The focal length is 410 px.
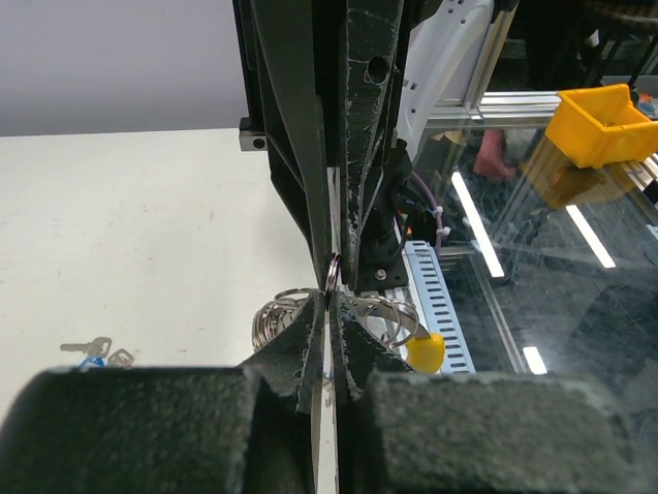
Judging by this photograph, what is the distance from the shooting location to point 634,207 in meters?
0.617

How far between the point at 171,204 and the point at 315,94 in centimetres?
48.2

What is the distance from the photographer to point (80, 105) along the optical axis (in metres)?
0.688

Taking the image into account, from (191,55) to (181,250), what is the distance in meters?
0.337

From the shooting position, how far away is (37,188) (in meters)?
0.580

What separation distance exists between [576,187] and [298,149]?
64.1cm

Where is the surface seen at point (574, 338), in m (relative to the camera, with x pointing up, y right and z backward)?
(-0.107, 0.289, -0.470)

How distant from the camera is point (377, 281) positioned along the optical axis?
501mm

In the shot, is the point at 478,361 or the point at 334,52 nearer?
the point at 334,52

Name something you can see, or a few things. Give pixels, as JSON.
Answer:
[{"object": "keyring", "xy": [279, 312]}, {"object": "yellow bin", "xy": [603, 118]}]

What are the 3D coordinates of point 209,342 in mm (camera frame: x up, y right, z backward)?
(-105, -132, -445)

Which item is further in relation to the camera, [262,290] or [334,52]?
[262,290]

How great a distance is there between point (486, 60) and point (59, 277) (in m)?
0.736

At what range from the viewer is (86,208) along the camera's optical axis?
0.561 meters

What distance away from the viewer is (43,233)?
53.0 centimetres

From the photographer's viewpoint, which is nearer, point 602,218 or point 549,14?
point 602,218

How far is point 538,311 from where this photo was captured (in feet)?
1.608

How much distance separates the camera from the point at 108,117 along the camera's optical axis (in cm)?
70.8
